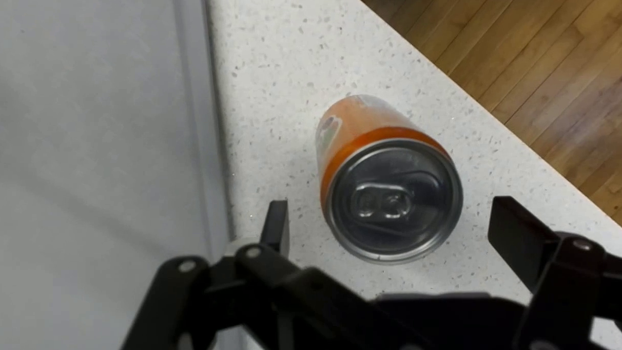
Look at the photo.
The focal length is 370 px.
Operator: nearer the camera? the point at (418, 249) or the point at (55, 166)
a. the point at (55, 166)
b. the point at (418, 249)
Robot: b
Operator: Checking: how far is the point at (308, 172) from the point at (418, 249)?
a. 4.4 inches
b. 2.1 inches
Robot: a
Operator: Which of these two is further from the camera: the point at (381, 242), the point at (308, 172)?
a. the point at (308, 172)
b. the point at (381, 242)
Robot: a
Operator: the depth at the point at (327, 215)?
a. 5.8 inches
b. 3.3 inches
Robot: a
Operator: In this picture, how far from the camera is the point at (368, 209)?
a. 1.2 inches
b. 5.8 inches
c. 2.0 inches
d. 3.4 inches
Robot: b
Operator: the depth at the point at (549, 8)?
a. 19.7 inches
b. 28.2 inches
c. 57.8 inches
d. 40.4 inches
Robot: d
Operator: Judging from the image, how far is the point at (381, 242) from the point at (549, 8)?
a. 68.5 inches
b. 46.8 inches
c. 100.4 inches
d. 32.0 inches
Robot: b
